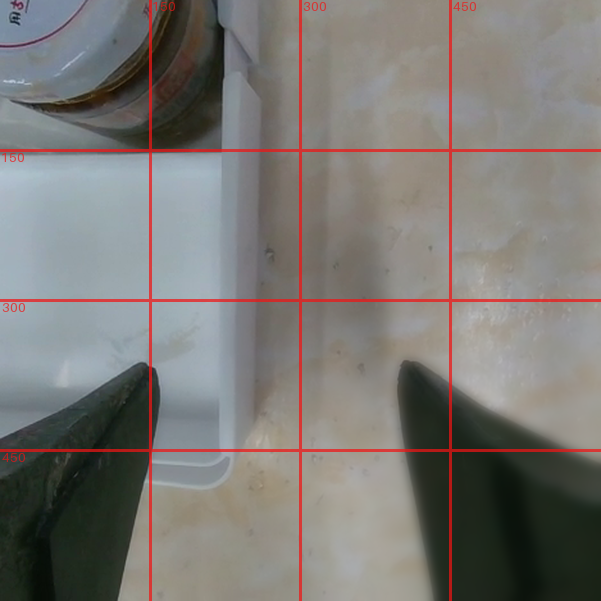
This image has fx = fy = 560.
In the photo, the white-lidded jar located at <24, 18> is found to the left of the gripper.
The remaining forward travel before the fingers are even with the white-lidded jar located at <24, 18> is 3.7 cm.
